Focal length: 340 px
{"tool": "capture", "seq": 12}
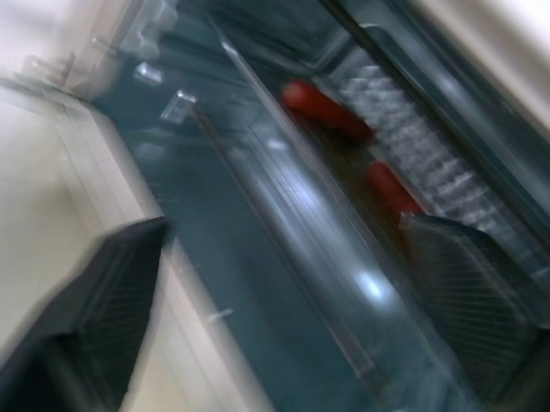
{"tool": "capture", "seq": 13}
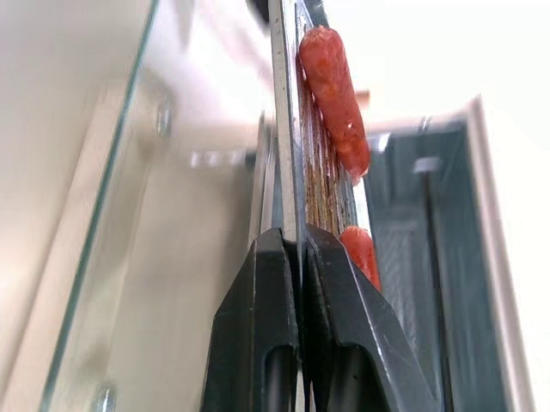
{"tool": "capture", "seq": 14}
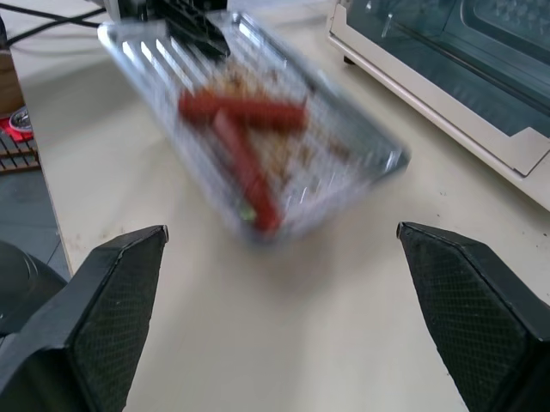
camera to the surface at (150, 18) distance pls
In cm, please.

26.5 cm

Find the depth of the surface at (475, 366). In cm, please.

6.7 cm

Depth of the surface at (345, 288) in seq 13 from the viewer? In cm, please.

6.3 cm

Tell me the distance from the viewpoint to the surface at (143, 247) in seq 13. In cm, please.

21.4 cm

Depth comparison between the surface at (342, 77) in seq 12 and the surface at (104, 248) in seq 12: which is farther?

The surface at (342, 77) in seq 12

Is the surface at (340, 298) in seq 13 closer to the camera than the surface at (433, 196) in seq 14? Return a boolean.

True

